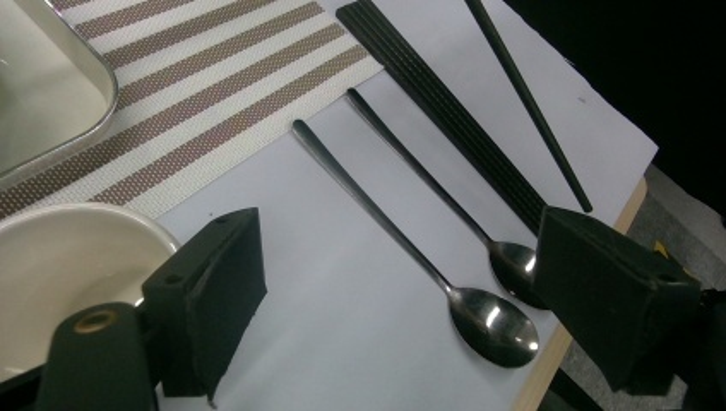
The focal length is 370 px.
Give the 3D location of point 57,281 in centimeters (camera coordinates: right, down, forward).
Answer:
(-11.1, 2.8, 13.3)

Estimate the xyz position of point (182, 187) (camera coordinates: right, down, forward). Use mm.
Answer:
(-92, -9, 188)

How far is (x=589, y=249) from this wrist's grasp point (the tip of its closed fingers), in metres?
0.052

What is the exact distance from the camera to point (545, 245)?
0.311 feet

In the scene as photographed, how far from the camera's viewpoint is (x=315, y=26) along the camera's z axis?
255mm

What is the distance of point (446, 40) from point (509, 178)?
0.404 ft

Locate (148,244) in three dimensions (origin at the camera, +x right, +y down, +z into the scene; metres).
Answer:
(-0.073, 0.013, 0.125)

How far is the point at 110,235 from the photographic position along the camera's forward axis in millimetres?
127

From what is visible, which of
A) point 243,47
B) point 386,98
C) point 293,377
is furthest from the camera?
point 386,98

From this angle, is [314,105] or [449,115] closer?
[314,105]

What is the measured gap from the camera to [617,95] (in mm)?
354

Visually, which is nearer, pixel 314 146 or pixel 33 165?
pixel 33 165

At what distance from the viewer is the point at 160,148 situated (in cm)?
19.1

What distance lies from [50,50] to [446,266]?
24.0cm

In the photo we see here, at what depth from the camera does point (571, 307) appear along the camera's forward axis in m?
0.085

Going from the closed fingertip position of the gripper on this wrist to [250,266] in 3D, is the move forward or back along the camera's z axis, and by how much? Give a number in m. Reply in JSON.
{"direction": "back", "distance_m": 0.029}

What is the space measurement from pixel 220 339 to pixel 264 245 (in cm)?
12.4

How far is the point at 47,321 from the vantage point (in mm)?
136

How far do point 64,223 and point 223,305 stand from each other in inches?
3.02

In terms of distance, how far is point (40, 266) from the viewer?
12.0 centimetres

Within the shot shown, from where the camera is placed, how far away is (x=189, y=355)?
0.061 meters

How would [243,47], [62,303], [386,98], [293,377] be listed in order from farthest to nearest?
[386,98] > [243,47] > [293,377] > [62,303]

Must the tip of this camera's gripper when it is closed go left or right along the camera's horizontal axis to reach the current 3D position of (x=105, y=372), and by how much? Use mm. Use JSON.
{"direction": "left", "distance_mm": 43}

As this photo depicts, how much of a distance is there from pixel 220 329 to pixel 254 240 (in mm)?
23

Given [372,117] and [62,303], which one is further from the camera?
[372,117]

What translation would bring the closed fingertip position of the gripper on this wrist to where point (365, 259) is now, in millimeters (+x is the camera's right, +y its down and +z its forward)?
(-9, 22, 92)

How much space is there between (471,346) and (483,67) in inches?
8.38
